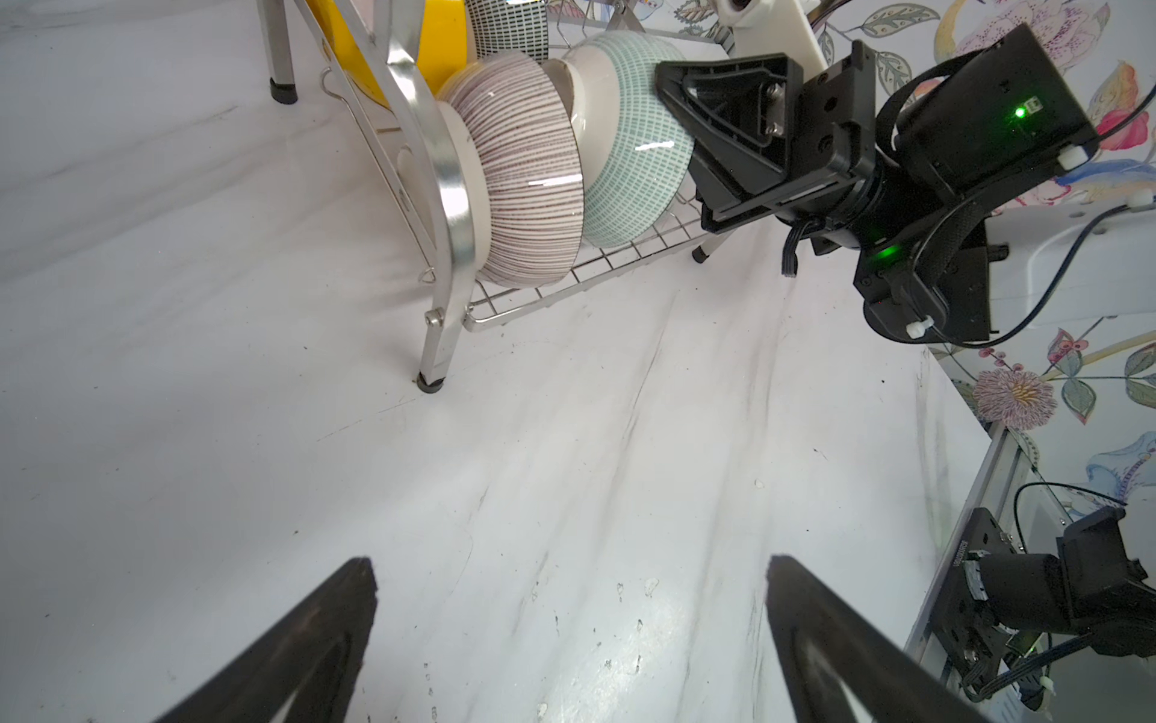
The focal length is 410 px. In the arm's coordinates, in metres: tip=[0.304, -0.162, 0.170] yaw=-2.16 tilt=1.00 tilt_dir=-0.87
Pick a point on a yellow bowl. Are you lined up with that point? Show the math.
Yellow bowl: pixel (443, 26)
Where the gripper would land if lowered straight down: (450, 581)
Gap right in the picture ≈ -0.057 m
Gap up in the picture ≈ 0.241 m
Picture right, in the arm's axes = (cos(yaw), sin(yaw)) = (cos(-2.16), sin(-2.16)) = (-0.556, -0.831)
Picture up, in the arm's axes = (-sin(yaw), cos(yaw)) = (0.831, -0.556)
Move = gap right × picture right + gap up × picture up = -0.057 × (-0.556, -0.831) + 0.241 × (0.831, -0.556) = (0.232, -0.087) m
New position = tip + move = (0.304, -0.162) + (0.232, -0.087) = (0.536, -0.249) m
Distance to move = √(0.232² + (-0.087)²) = 0.248 m
Lined up (within 0.02 m)? 0.248 ≥ 0.02, so no
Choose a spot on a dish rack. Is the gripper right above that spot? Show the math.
Dish rack: pixel (467, 305)
Where the gripper would land if lowered straight down: (450, 581)
Gap right in the picture ≈ -0.022 m, after correcting for the viewing angle (in raw pixels, the point is right of the landing spot)
Gap up in the picture ≈ 0.107 m
Picture right, in the arm's axes = (cos(yaw), sin(yaw)) = (cos(-2.16), sin(-2.16)) = (-0.556, -0.831)
Picture up, in the arm's axes = (-sin(yaw), cos(yaw)) = (0.831, -0.556)
Move = gap right × picture right + gap up × picture up = -0.022 × (-0.556, -0.831) + 0.107 × (0.831, -0.556) = (0.101, -0.041) m
New position = tip + move = (0.304, -0.162) + (0.101, -0.041) = (0.405, -0.203) m
Distance to move = √(0.101² + (-0.041)²) = 0.109 m
Lined up (within 0.02 m)? 0.109 ≥ 0.02, so no
